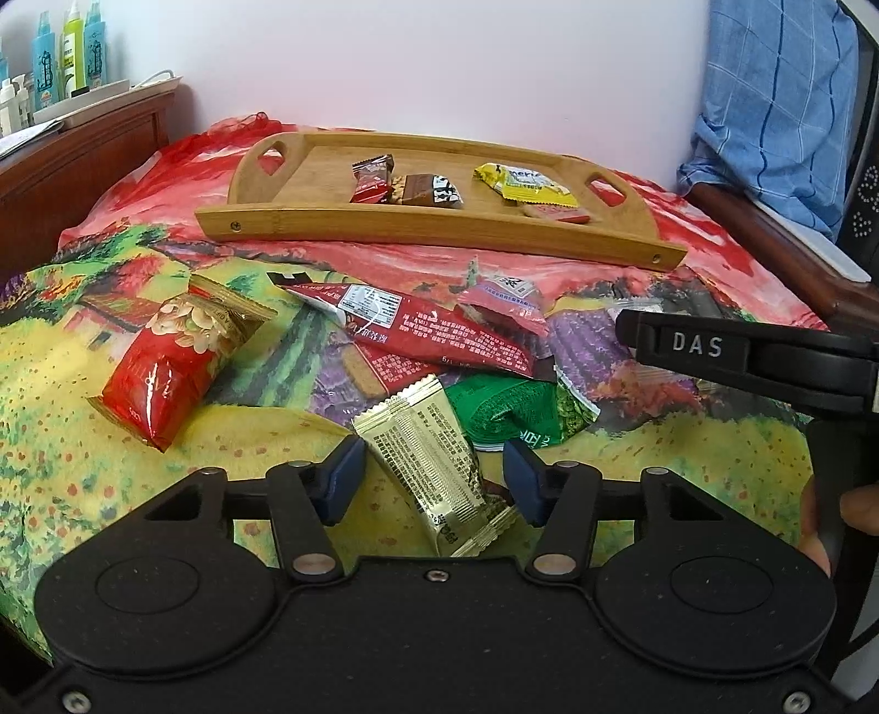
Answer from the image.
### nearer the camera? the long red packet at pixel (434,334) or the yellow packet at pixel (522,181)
The long red packet.

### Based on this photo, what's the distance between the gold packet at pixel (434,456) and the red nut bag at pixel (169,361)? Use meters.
0.116 m.

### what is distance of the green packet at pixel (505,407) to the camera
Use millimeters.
163 mm.

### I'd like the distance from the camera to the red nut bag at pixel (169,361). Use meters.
0.145 m.

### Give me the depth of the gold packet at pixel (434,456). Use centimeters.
13.9 cm.

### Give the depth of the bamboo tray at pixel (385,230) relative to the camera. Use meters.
0.268 m.

